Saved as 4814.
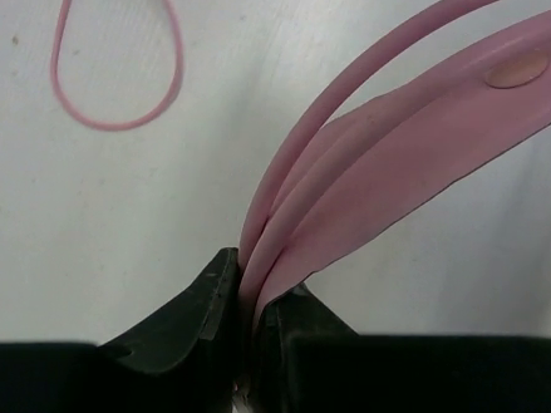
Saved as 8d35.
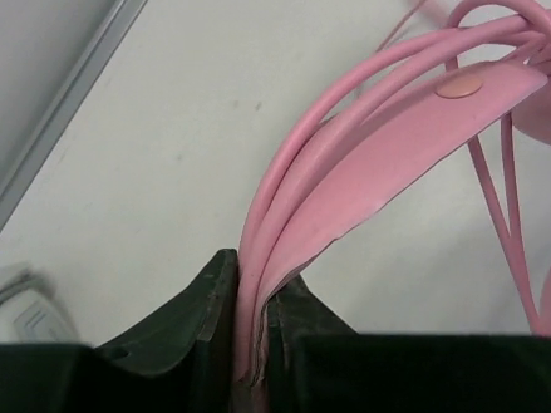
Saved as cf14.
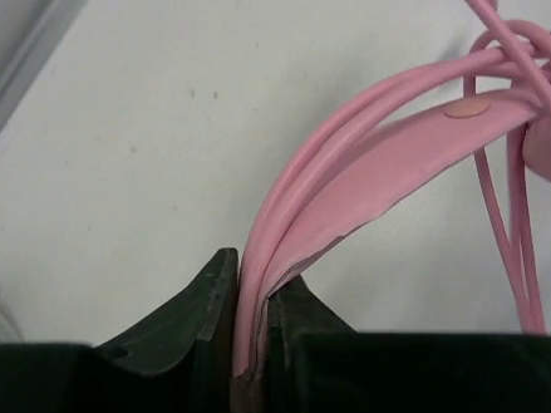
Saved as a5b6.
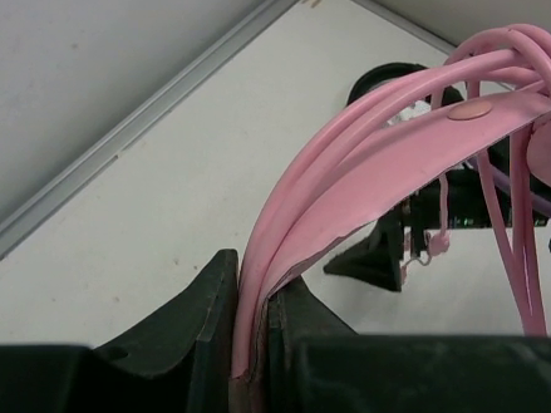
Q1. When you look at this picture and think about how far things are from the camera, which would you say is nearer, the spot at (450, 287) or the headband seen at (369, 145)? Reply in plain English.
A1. The closer one is the headband seen at (369, 145).

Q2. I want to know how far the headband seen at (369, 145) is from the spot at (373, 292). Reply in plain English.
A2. I get 21.0 inches.

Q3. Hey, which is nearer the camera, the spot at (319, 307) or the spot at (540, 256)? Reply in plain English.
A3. The spot at (319, 307) is closer.

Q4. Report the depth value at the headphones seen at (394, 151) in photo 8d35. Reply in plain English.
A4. That's 4.5 inches.

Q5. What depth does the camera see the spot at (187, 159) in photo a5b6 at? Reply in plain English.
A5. Somewhere near 28.4 inches.

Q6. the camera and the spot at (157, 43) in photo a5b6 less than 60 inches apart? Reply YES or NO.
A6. YES

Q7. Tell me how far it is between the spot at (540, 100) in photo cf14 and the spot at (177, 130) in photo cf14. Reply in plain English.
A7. Close to 17.7 inches.

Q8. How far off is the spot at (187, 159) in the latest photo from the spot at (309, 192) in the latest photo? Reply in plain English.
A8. Close to 24.5 inches.

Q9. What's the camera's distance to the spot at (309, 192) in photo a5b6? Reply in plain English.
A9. That's 4.6 inches.

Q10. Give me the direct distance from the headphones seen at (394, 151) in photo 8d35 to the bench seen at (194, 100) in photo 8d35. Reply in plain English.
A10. Estimated: 19.1 inches.

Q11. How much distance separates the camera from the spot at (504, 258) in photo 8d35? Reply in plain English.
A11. Somewhere near 17.9 inches.

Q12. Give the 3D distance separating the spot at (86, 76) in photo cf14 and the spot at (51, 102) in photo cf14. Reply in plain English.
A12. roughly 2.0 inches

